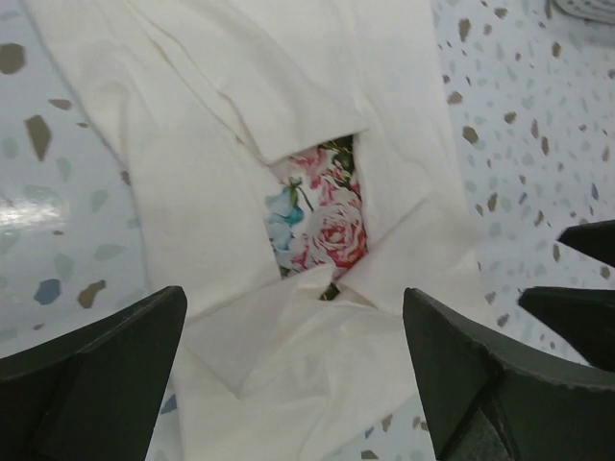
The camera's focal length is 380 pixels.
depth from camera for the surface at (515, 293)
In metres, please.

0.385 metres

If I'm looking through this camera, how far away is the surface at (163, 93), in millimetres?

245 millimetres

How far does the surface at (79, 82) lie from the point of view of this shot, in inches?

8.9 inches

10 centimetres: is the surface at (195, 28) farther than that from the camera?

yes

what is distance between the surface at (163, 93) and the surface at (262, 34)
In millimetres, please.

87 millimetres

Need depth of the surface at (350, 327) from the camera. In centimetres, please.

30.1 centimetres

